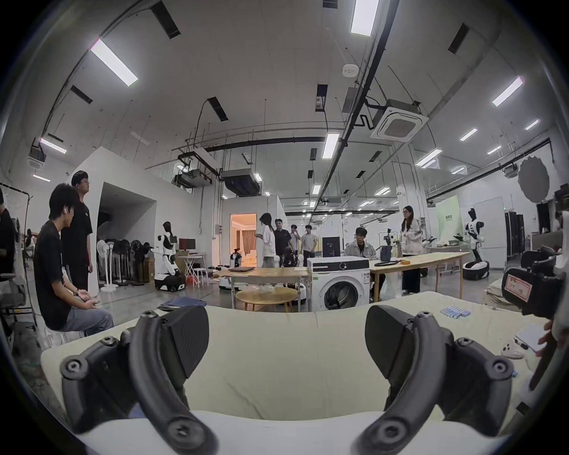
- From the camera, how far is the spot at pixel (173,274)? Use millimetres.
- 3110 millimetres.
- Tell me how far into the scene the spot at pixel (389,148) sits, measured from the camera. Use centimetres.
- 630.7 centimetres.
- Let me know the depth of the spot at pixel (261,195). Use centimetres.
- 681.8 centimetres.
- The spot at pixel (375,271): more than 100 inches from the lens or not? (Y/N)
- N.
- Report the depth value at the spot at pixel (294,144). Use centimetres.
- 670.8 centimetres.
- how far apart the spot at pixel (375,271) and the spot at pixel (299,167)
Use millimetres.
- 8091 millimetres.
